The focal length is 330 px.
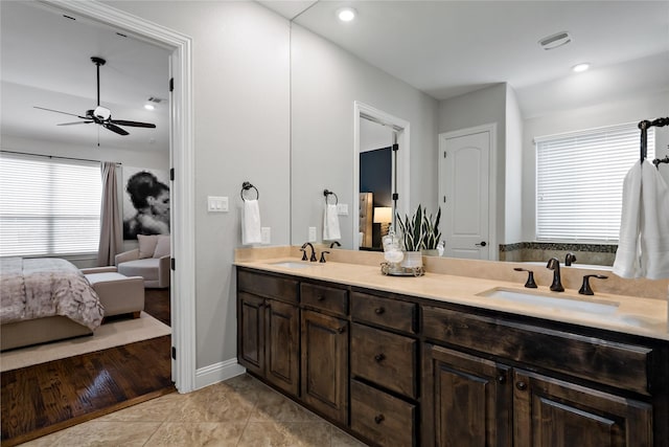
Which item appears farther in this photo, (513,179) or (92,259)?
(92,259)

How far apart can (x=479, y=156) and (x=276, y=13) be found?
2070 millimetres

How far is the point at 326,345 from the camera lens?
1.71 metres

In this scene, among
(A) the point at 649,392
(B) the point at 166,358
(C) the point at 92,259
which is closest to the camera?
(A) the point at 649,392

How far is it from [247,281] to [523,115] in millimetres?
1885

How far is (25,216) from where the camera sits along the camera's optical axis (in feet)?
18.4

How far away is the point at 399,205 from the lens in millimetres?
2055

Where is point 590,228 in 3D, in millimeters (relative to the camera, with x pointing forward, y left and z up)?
(1323, -1010, -21)

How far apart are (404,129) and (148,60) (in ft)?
9.53

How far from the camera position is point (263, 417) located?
1.90 m

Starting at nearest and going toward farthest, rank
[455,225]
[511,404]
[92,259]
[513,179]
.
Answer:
1. [511,404]
2. [513,179]
3. [455,225]
4. [92,259]

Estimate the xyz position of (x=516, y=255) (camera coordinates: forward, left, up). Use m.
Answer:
(1.54, -0.84, -0.15)

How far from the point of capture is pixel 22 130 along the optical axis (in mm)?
5285

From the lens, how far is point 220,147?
234 cm

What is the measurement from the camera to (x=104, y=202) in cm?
623

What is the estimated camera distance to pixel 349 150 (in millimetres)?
2518

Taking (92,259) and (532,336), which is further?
(92,259)

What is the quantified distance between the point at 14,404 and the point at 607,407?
9.81 feet

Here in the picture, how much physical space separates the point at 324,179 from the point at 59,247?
19.2ft

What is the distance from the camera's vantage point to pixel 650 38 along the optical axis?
122 centimetres

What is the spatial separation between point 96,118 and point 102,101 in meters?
1.00

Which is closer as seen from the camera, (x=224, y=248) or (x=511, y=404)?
(x=511, y=404)

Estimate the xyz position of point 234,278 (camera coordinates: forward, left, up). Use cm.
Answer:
(244, 73, -40)
